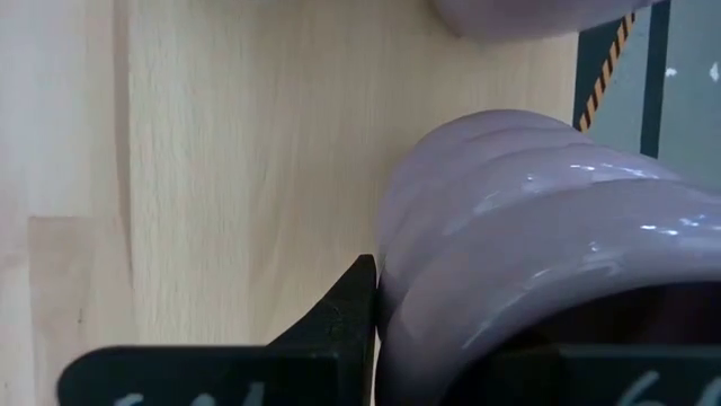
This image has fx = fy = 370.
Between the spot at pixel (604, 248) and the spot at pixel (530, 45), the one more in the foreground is the spot at pixel (604, 248).
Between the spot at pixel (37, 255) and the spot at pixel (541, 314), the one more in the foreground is the spot at pixel (541, 314).
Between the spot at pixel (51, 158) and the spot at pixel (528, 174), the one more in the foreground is the spot at pixel (528, 174).
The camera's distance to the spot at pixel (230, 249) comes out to one hundred sixty millimetres.
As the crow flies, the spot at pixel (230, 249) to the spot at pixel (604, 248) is one hundred thirty-nine millimetres.
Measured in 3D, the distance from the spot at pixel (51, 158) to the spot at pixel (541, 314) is three hundred forty-seven millimetres.
